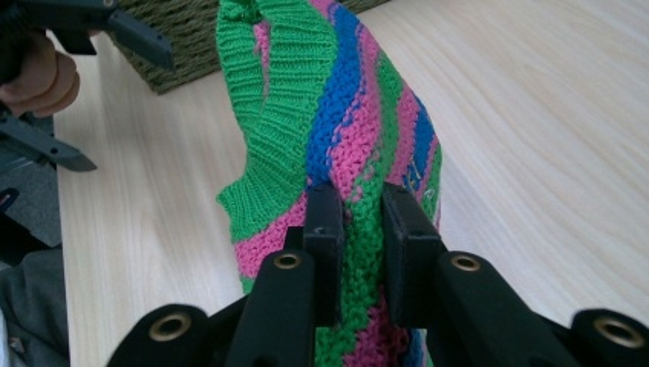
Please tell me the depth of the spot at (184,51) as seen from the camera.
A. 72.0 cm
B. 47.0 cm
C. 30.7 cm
C. 30.7 cm

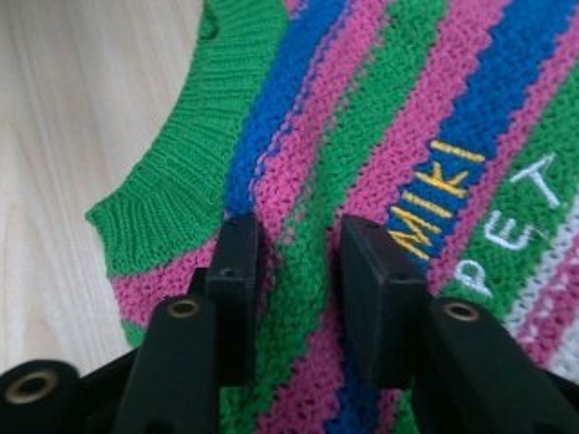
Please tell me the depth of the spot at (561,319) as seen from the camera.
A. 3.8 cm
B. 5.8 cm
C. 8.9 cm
C. 8.9 cm

